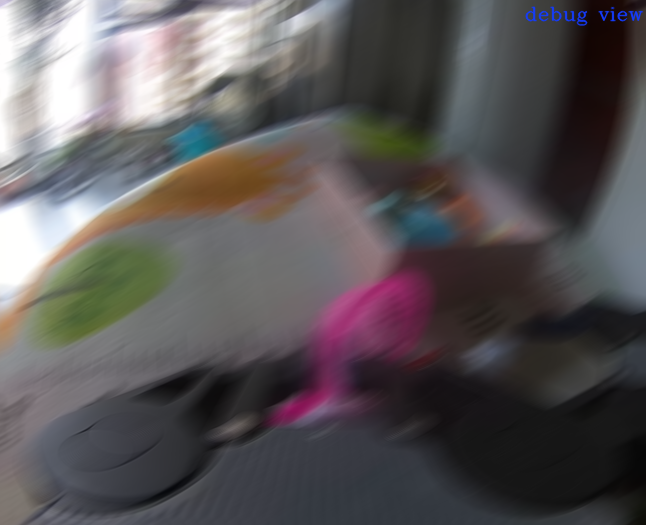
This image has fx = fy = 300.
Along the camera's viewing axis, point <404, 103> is 74.4 centimeters out.
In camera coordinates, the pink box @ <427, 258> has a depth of 20.7 centimeters.
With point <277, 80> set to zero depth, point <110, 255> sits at -106.4 centimeters.
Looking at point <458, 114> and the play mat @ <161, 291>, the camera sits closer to the play mat @ <161, 291>.
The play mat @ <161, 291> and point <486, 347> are 26.4 centimeters apart.
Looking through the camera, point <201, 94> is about 147.9 centimeters away.
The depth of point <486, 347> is 19.5 centimeters.
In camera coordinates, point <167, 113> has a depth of 206.7 centimeters.
